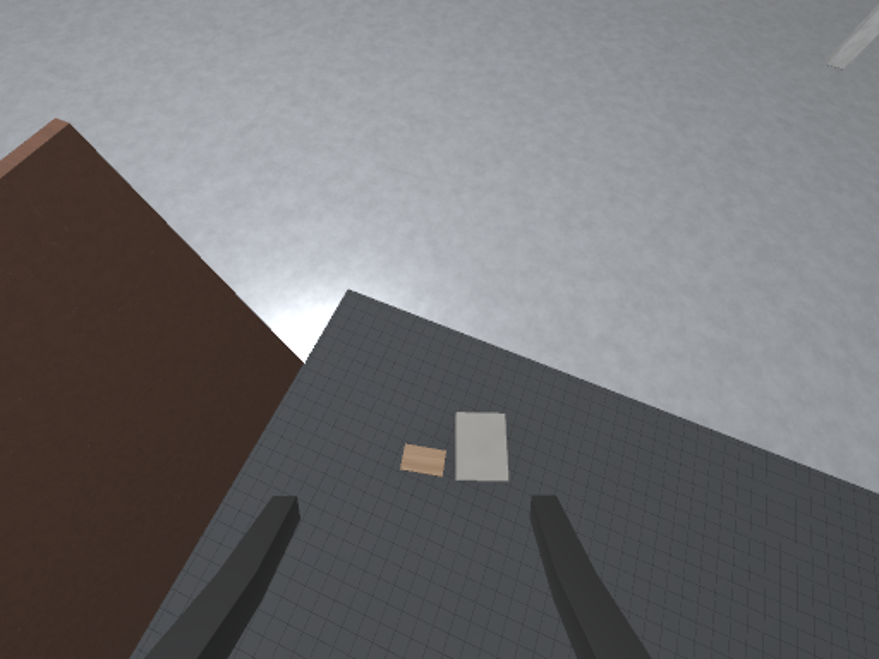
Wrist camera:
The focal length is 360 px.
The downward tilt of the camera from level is 66 degrees.
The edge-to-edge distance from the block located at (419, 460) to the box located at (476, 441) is 12 millimetres.
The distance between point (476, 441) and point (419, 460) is 64 millimetres.
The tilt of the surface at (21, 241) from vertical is 0 degrees.
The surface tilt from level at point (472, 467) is 0 degrees.
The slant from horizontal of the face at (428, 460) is 0 degrees.
